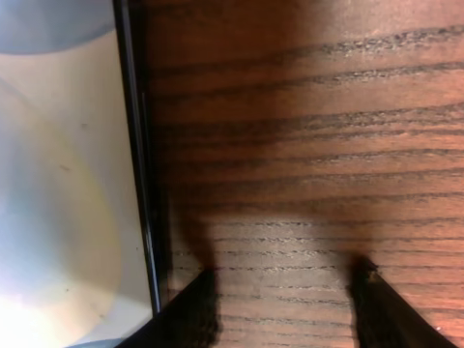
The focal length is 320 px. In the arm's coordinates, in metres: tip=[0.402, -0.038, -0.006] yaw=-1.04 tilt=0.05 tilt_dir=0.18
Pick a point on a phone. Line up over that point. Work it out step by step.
Phone: at (66, 208)
Spot straight below the gripper: (273, 283)
Offset right in the image: about -0.057 m
Offset up in the image: about 0.026 m
Image right, in the arm's axes = (cos(yaw), sin(yaw)) = (cos(-1.04), sin(-1.04)) = (0.506, -0.862)
Image up, in the arm's axes = (-sin(yaw), cos(yaw)) = (0.862, 0.506)
Move = offset right * image right + offset up * image up = -0.057 * (0.506, -0.862) + 0.026 * (0.862, 0.506) = (-0.006, 0.062) m
Goal = tip + move = (0.402, -0.038) + (-0.006, 0.062) = (0.396, 0.024) m
Length of the move = sqrt((-0.006)^2 + 0.062^2) = 0.062 m
Lined up before the move (within 0.02 m)? 0.062 >= 0.02, so no
